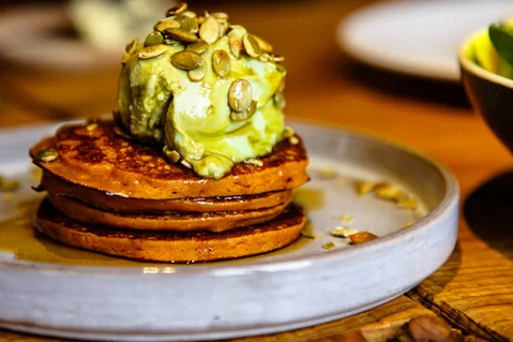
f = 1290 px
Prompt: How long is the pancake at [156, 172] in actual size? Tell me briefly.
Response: The estimated length of the pancake at [156, 172] is 10.4 cm.

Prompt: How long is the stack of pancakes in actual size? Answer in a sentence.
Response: The estimated length of the stack of pancakes is 9.8 cm.

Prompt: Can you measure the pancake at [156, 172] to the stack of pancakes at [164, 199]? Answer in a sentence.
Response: A straight line from the pancake at [156, 172] to the stack of pancakes at [164, 199] would be 1.1 cm long.

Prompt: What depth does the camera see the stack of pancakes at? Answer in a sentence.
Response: From where the picture was taken, the stack of pancakes is about 47.0 cm away.

